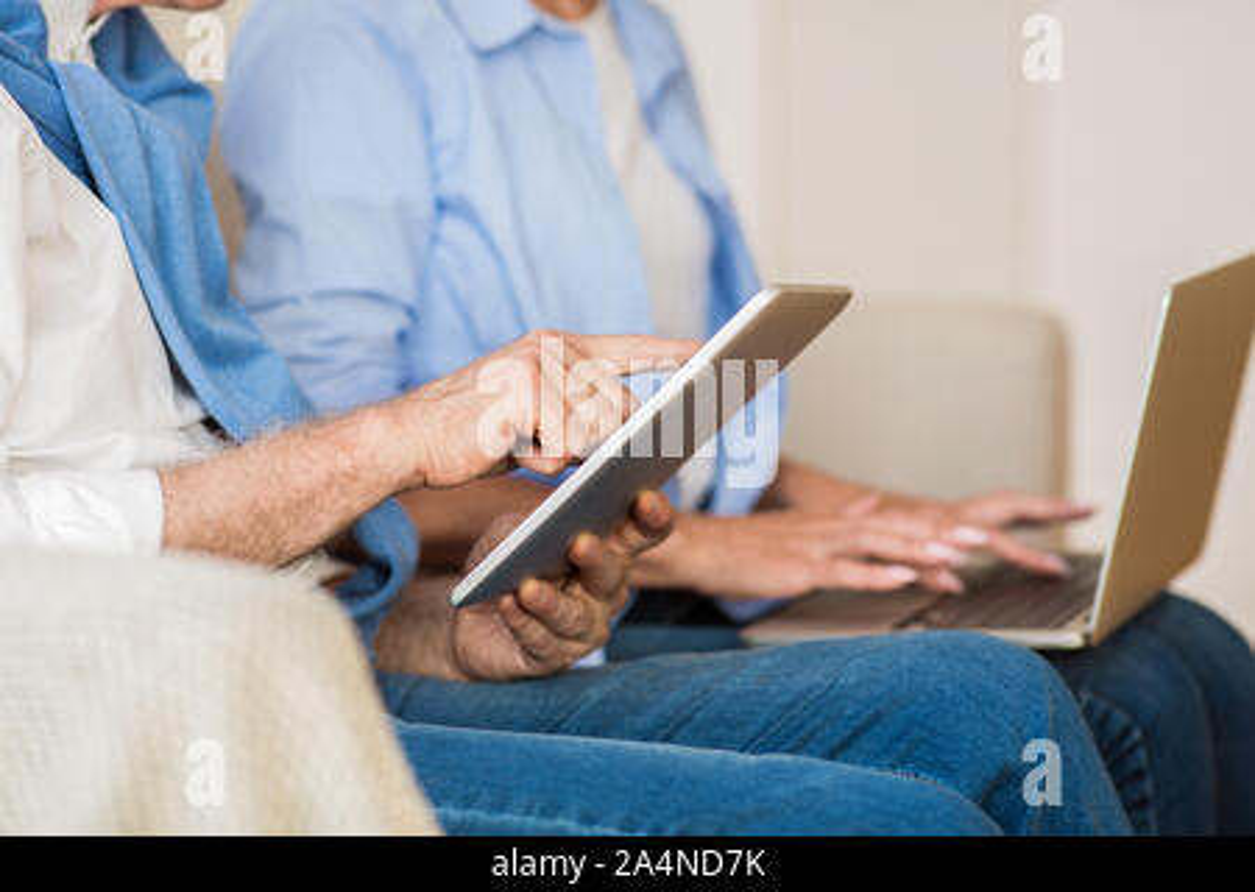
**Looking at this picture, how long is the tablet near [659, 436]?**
At full length, the tablet near [659, 436] measures close to 0.23m.

